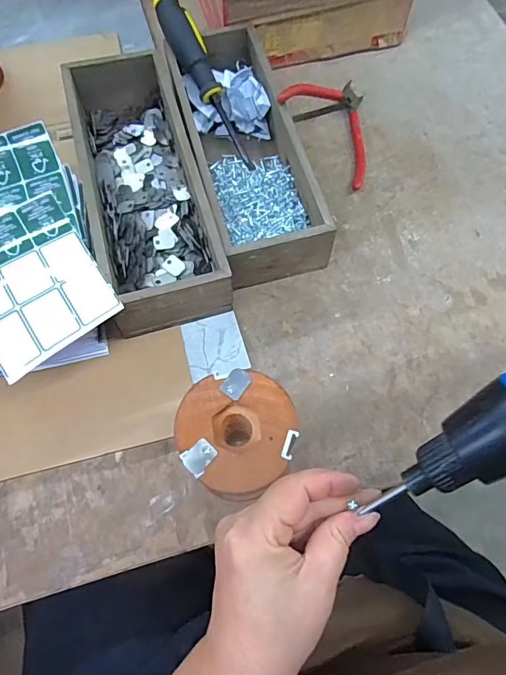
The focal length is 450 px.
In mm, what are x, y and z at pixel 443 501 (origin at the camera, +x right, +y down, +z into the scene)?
(406, 350, 966)

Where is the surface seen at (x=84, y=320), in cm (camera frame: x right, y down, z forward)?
(-12.8, -1.3, 34.5)

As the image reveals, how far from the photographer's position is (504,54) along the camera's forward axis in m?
0.554

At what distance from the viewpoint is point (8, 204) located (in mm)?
395

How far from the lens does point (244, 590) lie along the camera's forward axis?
0.683 ft

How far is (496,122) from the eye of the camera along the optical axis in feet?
1.690

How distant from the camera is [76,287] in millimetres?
353

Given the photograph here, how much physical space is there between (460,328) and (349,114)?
27.5cm

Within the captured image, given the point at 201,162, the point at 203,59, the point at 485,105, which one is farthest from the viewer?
the point at 485,105

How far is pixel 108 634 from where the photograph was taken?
1.238 ft

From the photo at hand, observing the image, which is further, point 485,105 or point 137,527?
point 485,105

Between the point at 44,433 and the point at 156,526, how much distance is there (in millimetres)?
122

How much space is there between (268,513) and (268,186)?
0.337 m

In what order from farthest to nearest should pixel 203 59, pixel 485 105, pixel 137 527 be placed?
pixel 485 105 → pixel 203 59 → pixel 137 527

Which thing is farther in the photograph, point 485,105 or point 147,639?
point 485,105

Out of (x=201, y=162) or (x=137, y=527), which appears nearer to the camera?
(x=137, y=527)

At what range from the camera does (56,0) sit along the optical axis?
24.07 inches

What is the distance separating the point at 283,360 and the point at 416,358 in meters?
0.120

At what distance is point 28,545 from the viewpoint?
350 mm

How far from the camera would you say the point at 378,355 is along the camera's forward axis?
0.410 metres

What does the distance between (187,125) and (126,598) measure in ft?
1.419

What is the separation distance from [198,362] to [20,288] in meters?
0.153

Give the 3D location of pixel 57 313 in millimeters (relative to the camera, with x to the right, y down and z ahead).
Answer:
(-149, -18, 346)
